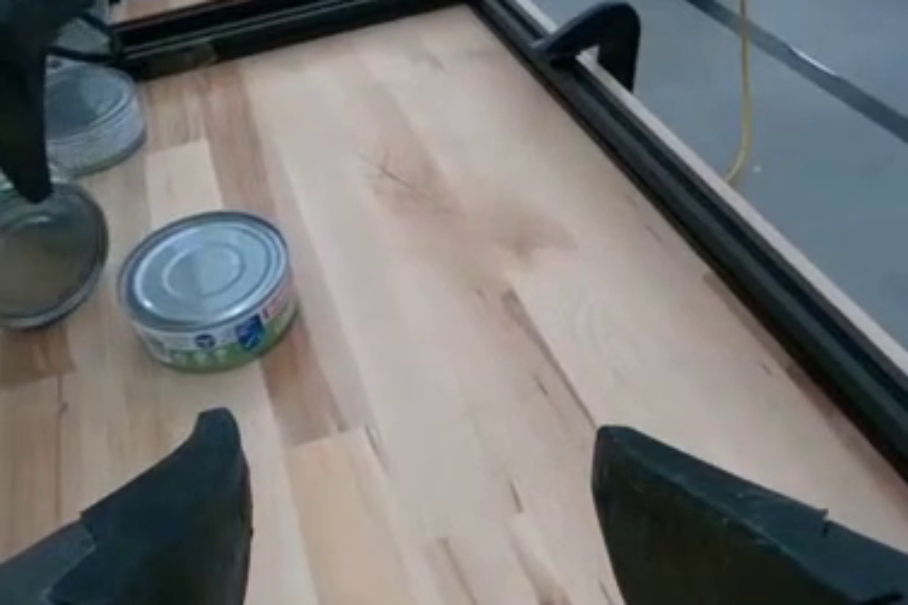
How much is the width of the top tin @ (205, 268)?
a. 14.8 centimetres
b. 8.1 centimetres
b
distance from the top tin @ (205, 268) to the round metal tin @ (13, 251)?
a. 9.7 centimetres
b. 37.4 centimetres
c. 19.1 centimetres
a
